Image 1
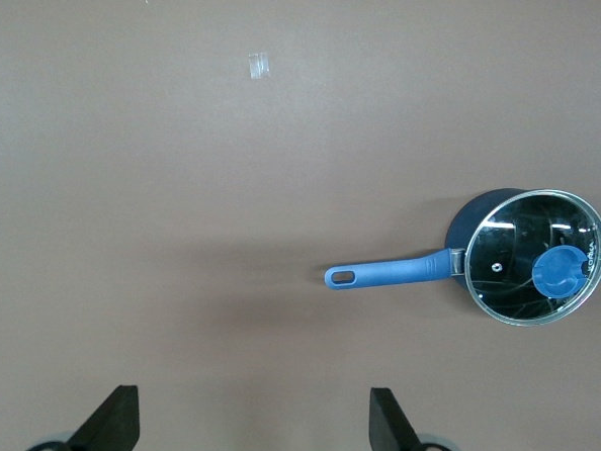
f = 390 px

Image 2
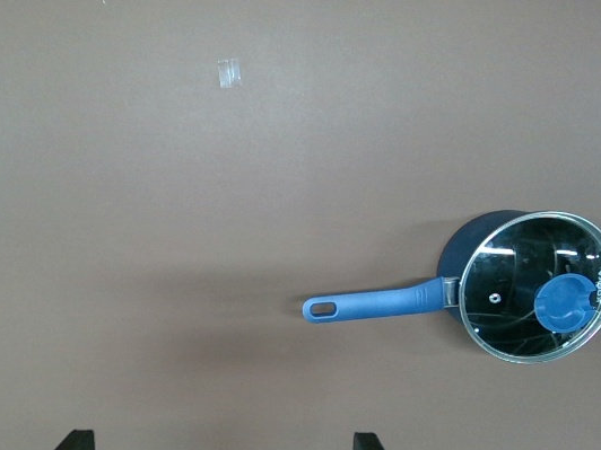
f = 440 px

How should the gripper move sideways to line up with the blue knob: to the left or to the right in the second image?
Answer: Right
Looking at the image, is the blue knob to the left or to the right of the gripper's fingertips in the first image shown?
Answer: Right
